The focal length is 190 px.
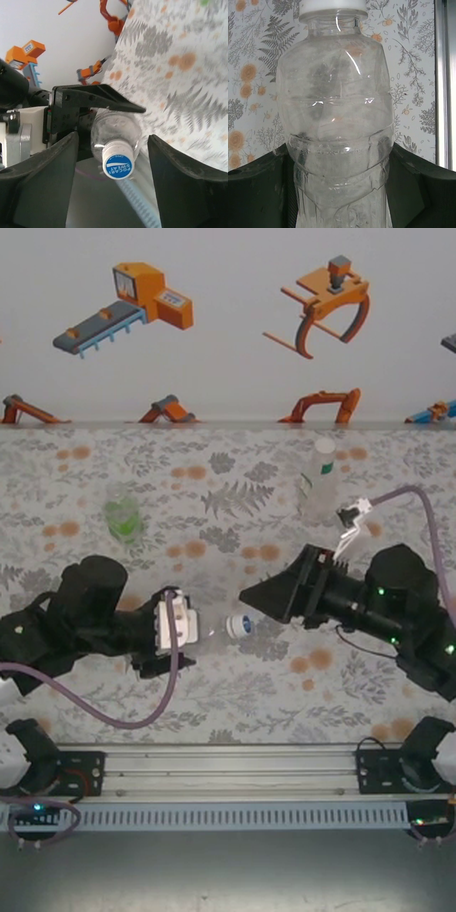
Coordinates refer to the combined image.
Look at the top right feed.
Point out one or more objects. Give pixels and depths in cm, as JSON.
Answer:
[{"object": "bottle", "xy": [334, 119], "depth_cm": 7.5}]

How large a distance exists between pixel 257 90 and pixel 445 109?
358 millimetres

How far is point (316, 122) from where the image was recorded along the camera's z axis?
3.01 inches

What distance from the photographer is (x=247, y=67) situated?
1.324ft

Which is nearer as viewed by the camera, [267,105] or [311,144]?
[311,144]

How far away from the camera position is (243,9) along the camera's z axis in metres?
0.433

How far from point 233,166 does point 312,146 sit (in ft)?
1.218

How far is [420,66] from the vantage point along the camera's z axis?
317 millimetres

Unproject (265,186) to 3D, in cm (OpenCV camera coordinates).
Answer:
(-2.8, 2.7, 6.8)

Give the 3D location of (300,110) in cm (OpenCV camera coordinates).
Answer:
(-1.7, -0.2, 7.9)

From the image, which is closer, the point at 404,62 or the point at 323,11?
the point at 323,11

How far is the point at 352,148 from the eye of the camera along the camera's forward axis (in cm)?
7.7

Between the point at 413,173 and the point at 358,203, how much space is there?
3.0 centimetres

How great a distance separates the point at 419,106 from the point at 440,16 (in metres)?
0.166

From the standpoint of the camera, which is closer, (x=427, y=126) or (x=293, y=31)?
(x=427, y=126)

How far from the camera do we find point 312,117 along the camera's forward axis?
7.7cm

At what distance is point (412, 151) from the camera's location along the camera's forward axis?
0.982 ft

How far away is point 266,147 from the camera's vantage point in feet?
1.187
